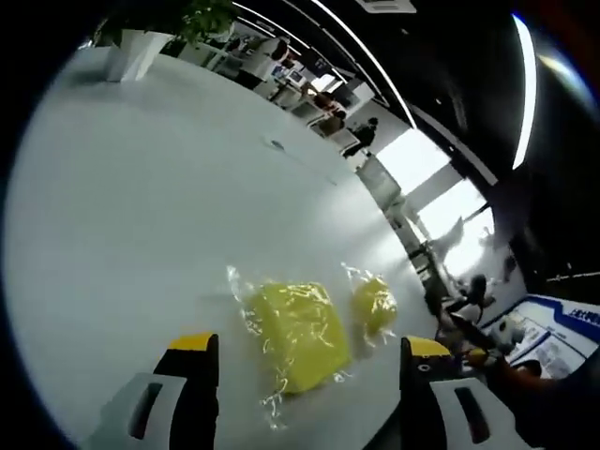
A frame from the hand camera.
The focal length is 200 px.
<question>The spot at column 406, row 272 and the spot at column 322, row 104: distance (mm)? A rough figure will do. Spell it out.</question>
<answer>Two thousand forty-nine millimetres.</answer>
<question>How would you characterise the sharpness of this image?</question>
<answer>Somewhat soft and blurry.</answer>
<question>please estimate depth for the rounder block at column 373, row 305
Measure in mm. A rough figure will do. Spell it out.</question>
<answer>Two hundred seventy millimetres.</answer>
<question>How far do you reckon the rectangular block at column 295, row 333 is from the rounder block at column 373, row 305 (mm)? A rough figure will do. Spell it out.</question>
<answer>One hundred seventy-one millimetres.</answer>
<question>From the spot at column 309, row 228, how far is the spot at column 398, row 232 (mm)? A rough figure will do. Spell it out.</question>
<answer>Two thousand one hundred fifty-three millimetres.</answer>
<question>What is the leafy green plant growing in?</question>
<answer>The leafy green plant is in a white pot.</answer>
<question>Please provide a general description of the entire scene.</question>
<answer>A wide-angle view shows two yellow-green items in clear wrapping resting on a pale tabletop, between the two fingers of a gripper. A potted plant stands towards the far end of the surface. Beyond it is an office-like room with several people, desks, bright windows and linear ceiling lights.</answer>
